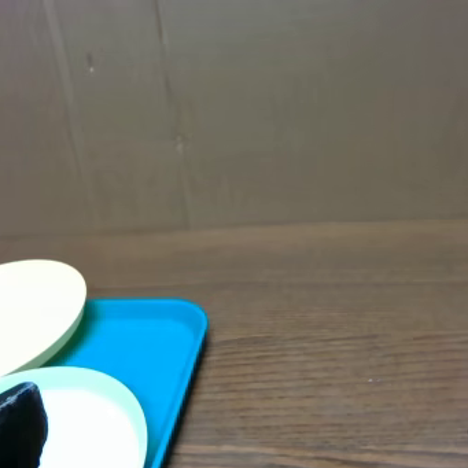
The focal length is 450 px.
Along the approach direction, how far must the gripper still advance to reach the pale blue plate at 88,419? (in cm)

17.1 cm

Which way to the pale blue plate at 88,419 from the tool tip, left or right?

left

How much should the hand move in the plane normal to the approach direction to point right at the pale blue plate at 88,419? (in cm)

12.4 cm to the left, then 18.1 cm down

